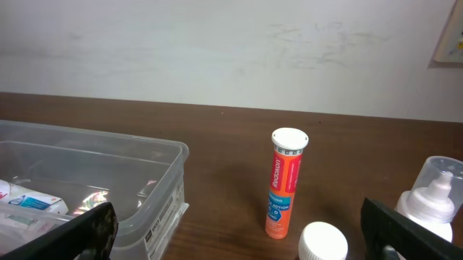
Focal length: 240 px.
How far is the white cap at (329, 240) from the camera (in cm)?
15.3
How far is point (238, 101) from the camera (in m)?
0.614
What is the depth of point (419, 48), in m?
0.488
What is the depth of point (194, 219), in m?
0.305
